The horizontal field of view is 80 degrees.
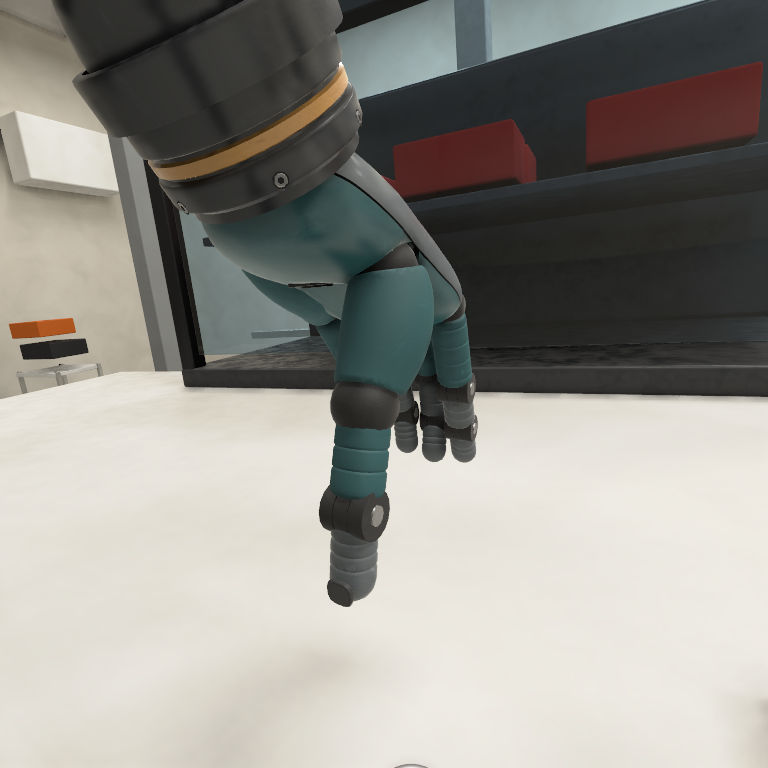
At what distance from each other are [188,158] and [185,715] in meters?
0.339

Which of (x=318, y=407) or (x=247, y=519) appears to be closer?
(x=247, y=519)

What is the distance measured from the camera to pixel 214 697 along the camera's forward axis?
1.011 feet

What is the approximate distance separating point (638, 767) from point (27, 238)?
5.457 metres

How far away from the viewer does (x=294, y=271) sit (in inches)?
5.63

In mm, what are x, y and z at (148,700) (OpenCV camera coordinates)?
(-160, 215, 310)

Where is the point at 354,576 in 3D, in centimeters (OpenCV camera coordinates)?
(-0.9, 6.0, 14.3)

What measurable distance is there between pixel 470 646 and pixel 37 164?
206.89 inches

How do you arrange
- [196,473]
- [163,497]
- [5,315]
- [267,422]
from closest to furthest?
1. [163,497]
2. [196,473]
3. [267,422]
4. [5,315]

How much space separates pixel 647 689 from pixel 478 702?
106 mm

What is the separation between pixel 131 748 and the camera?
278 mm

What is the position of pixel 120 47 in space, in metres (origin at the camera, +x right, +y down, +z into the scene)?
(-0.052, -0.066, 0.090)

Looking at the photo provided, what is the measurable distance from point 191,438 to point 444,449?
0.764 metres

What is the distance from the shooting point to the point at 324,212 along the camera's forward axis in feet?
0.404

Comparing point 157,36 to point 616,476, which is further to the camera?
point 616,476

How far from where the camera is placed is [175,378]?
162.2 centimetres

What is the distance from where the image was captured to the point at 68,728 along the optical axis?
0.295 metres

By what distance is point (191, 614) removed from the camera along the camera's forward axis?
0.392 metres

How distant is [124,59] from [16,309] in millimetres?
5234

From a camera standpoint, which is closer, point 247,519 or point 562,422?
point 247,519

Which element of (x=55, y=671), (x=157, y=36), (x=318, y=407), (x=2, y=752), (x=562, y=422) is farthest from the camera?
(x=318, y=407)

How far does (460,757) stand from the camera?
0.255 m

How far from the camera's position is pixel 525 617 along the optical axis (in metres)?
0.354
